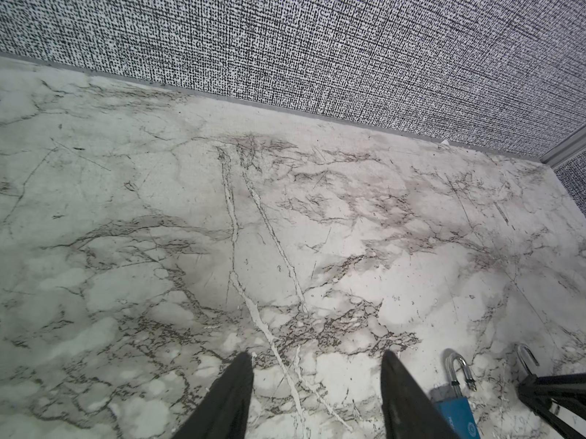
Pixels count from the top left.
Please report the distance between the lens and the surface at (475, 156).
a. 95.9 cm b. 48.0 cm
b.
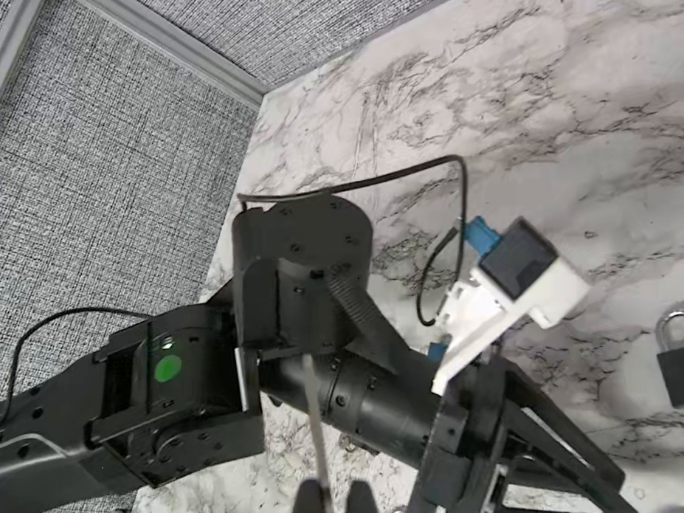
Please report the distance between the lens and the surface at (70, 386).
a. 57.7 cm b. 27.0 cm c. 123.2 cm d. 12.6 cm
b.
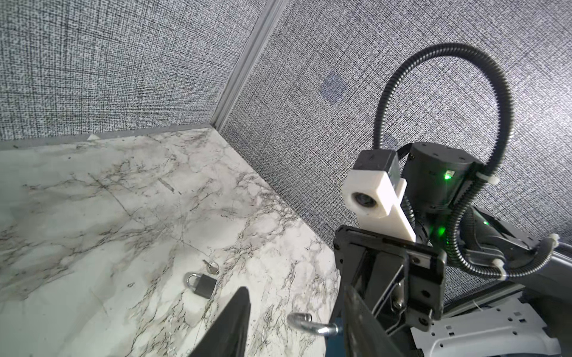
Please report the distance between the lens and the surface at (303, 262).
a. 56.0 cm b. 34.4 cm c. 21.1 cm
a.
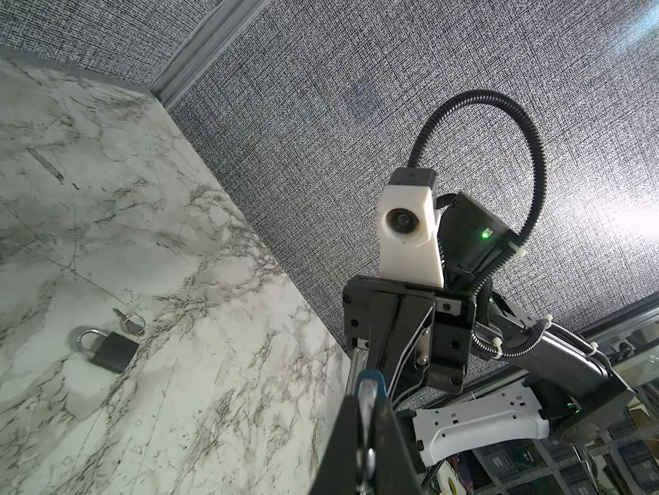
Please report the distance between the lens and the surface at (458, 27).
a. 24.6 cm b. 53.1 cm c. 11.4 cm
b.
